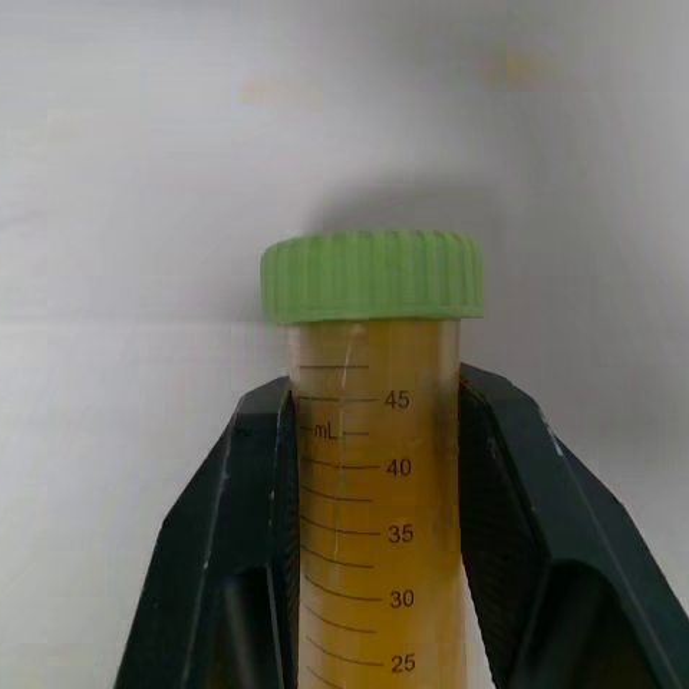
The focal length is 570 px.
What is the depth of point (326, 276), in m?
0.079
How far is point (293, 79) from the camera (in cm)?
11.0
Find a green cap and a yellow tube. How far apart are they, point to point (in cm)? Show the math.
Green cap: pixel (391, 273), depth ≈ 7.8 cm
Yellow tube: pixel (375, 381), depth ≈ 8.0 cm
Gap across the image ≈ 1.5 cm
Depth gap = 8.0 - 7.8 = 0.2 cm
Distance = sqrt(gap across the image^2 + depth gap^2) = sqrt(1.5^2 + 0.2^2) = 1.5 cm
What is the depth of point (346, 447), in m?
0.081
